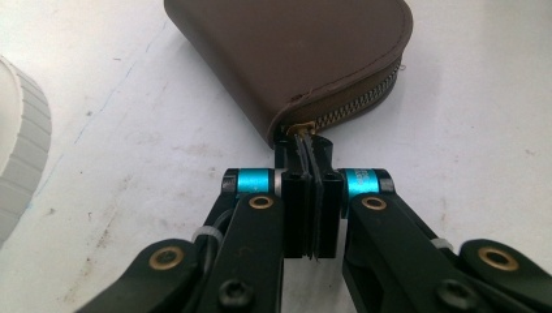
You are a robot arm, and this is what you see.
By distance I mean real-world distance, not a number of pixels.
The estimated distance from point (x=258, y=128) to point (x=501, y=232) is 9 cm.
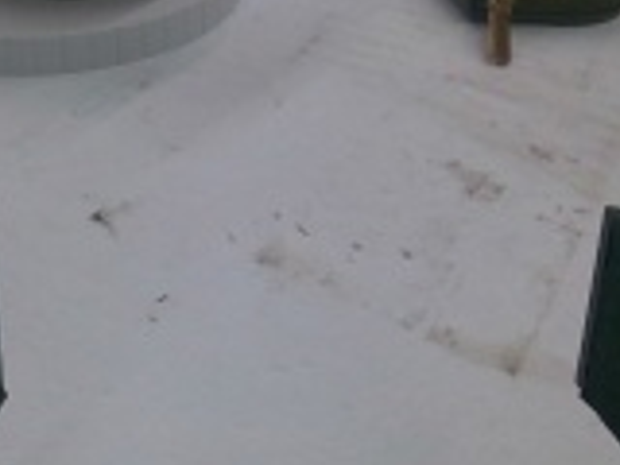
The estimated distance from point (x=563, y=79) to point (x=191, y=1) is 14 cm.
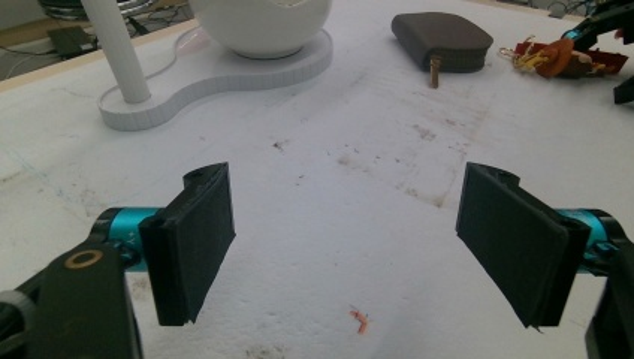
The estimated distance from point (x=81, y=81) to point (x=272, y=163) is 23 cm.
